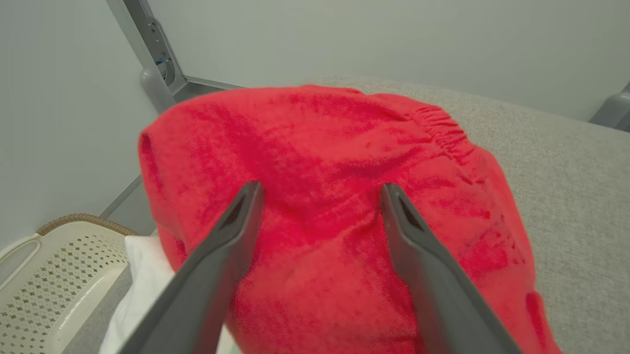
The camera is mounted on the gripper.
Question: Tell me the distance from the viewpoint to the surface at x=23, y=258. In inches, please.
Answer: approx. 16.9 in

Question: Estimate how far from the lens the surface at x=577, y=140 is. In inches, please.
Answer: approx. 9.6 in

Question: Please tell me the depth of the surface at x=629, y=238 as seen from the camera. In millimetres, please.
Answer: approx. 178 mm

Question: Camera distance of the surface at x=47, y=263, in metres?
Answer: approx. 0.457 m

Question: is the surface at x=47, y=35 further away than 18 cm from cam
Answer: yes

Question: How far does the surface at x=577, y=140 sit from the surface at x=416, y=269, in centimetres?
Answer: approx. 26.3 cm

